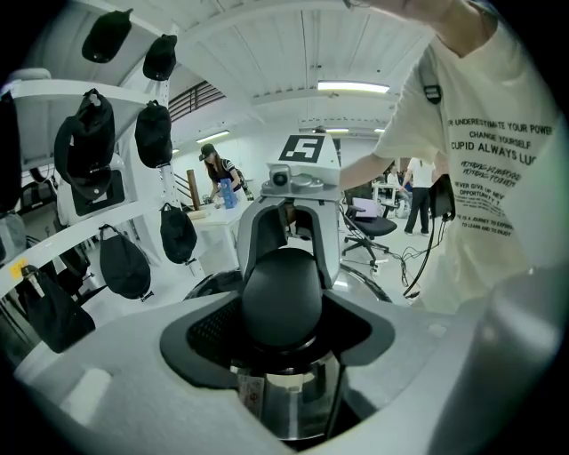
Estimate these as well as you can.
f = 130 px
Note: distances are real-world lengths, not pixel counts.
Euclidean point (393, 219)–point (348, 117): 3.53 m.
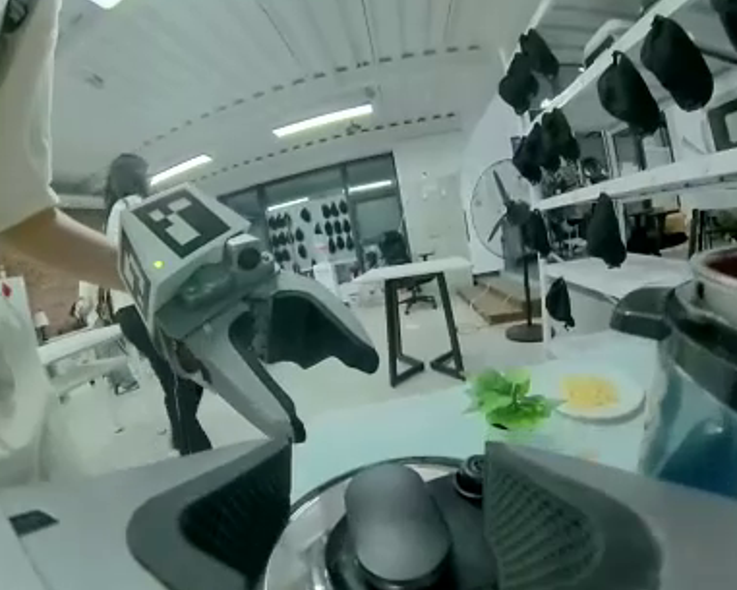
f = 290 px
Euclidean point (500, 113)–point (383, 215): 2.56 m.
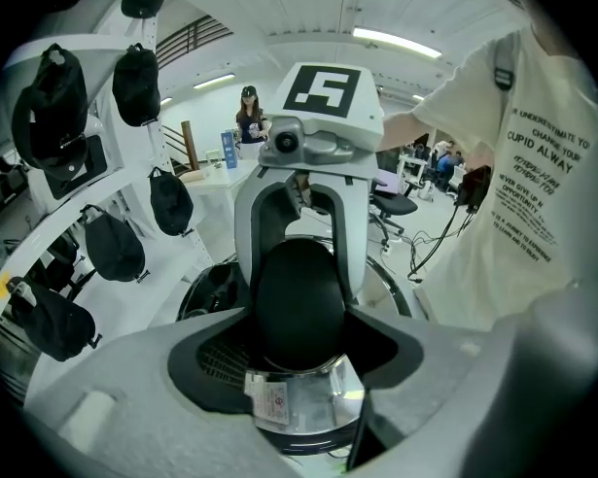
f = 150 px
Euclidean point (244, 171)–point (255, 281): 1.19 m.
